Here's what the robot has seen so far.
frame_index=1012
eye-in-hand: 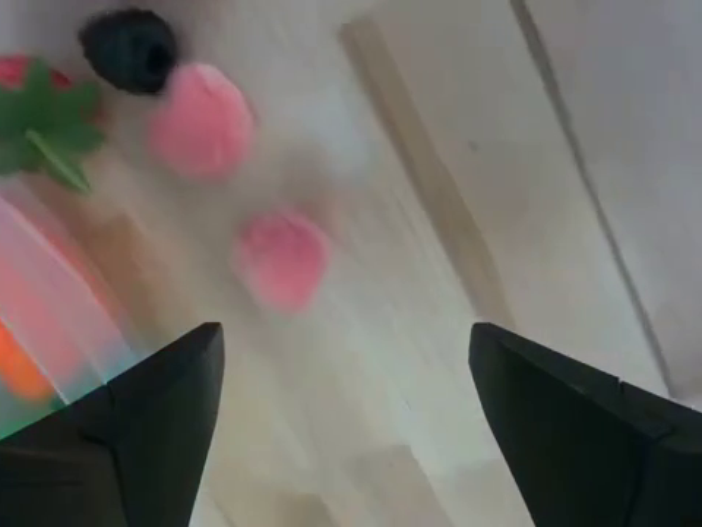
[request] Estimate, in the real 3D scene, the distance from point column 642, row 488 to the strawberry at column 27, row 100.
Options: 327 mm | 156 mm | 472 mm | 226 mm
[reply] 156 mm
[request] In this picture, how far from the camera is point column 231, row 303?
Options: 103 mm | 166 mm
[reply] 166 mm
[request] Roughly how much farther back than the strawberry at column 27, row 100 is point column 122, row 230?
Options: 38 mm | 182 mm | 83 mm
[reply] 38 mm
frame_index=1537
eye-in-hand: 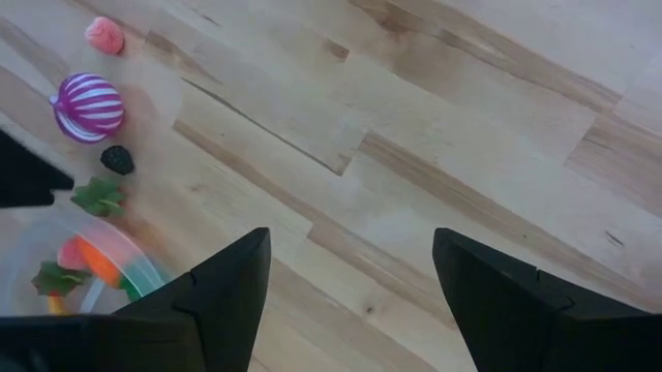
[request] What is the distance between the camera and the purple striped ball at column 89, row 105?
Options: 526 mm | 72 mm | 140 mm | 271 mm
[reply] 271 mm
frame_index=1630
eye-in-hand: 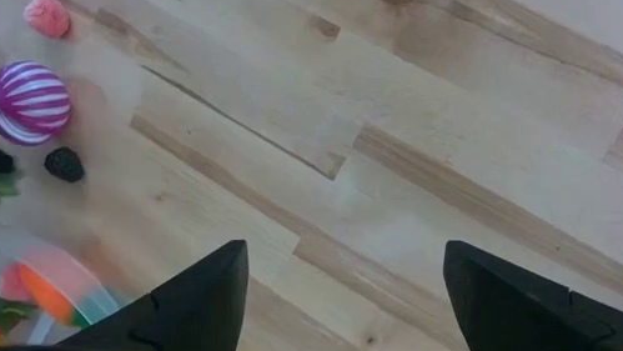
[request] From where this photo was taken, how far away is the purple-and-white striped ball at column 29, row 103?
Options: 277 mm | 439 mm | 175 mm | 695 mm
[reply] 277 mm
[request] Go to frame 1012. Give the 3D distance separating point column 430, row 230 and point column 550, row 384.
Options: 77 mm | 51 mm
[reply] 77 mm
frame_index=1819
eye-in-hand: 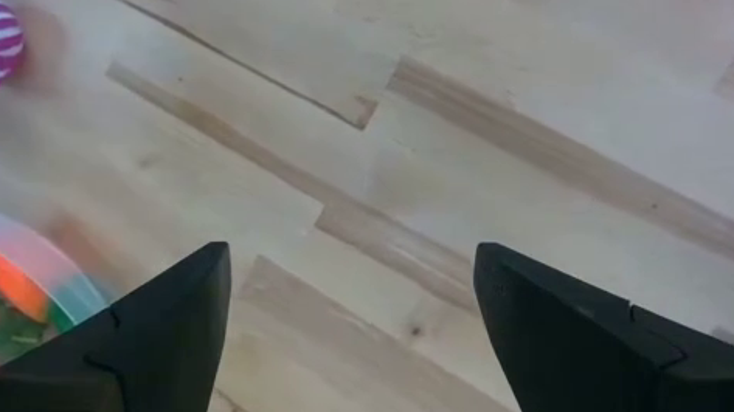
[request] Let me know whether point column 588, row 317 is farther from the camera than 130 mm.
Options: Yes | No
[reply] No
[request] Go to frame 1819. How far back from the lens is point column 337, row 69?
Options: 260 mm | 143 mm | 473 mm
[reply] 260 mm
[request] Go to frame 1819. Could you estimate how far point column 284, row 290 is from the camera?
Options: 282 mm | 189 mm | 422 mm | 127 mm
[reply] 282 mm
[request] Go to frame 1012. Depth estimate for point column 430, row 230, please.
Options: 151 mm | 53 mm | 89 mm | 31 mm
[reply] 151 mm
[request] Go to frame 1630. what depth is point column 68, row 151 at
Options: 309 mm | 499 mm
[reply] 309 mm
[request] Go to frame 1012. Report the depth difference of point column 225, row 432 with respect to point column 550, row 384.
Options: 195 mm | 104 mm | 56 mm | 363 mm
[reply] 104 mm
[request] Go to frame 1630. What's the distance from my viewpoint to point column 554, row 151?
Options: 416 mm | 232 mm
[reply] 232 mm
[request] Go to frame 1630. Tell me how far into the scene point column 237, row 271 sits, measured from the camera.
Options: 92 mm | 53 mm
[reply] 92 mm
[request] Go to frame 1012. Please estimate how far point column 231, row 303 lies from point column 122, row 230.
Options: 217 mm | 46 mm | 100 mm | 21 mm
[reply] 46 mm
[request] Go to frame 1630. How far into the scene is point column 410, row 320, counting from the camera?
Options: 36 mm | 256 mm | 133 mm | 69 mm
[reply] 256 mm
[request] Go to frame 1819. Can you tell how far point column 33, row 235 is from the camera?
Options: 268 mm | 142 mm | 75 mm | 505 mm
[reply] 268 mm
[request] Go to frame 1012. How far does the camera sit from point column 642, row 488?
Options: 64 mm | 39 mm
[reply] 64 mm
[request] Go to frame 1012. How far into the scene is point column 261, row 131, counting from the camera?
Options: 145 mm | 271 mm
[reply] 145 mm
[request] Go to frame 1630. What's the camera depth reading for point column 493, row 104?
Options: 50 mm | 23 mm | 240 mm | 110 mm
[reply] 240 mm
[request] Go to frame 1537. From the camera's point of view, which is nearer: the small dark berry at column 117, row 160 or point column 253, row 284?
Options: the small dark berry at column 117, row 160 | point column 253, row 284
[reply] point column 253, row 284
